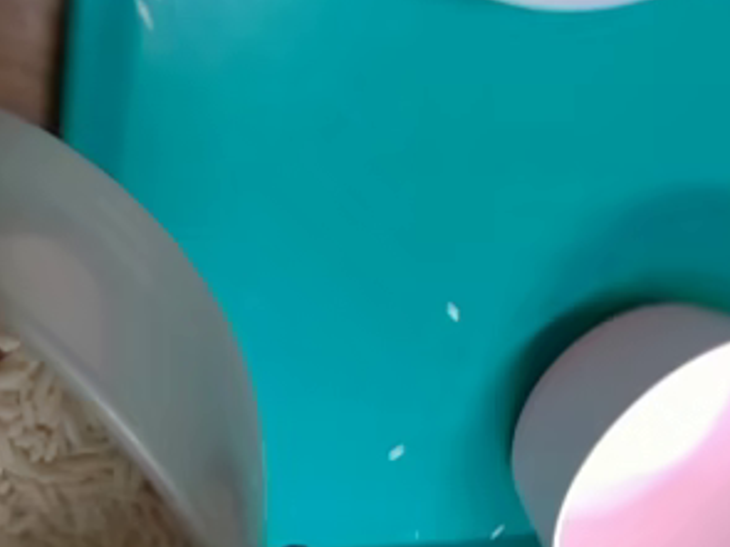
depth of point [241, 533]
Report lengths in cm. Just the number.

8.0

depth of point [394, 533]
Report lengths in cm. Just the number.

30.6

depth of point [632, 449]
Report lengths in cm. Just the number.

33.1

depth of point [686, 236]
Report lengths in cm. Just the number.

29.8

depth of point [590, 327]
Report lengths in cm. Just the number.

29.9

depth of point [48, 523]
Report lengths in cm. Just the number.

12.1

